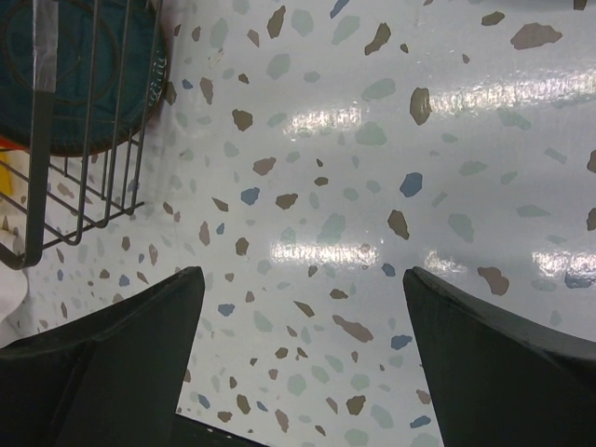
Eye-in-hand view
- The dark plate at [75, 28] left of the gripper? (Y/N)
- Y
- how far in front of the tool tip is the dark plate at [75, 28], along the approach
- Roughly 6.7 inches ahead of the tips.
